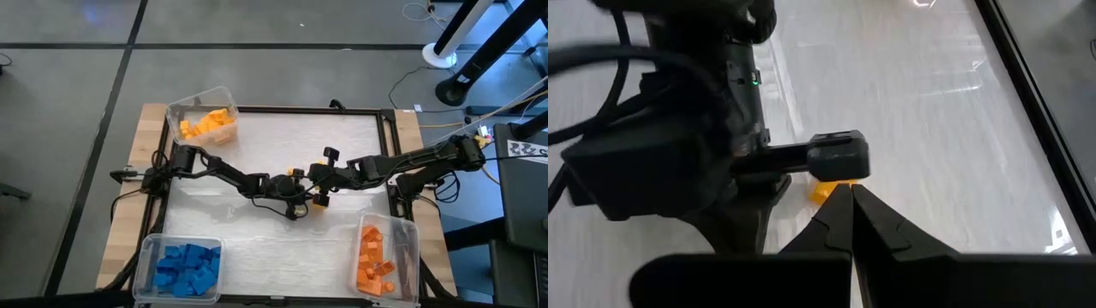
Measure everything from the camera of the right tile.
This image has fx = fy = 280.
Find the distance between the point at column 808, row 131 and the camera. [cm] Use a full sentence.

The point at column 808, row 131 has a depth from the camera of 28.2 cm.

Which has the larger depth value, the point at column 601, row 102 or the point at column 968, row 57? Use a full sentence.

From the camera's viewpoint, the farther of the point at column 601, row 102 and the point at column 968, row 57 is the point at column 968, row 57.

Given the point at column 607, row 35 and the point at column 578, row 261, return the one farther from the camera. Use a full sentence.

Between the point at column 607, row 35 and the point at column 578, row 261, the more distant from the lens is the point at column 607, row 35.

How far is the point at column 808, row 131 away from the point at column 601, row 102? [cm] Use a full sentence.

The real-world distance between the point at column 808, row 131 and the point at column 601, row 102 is approximately 18.7 cm.

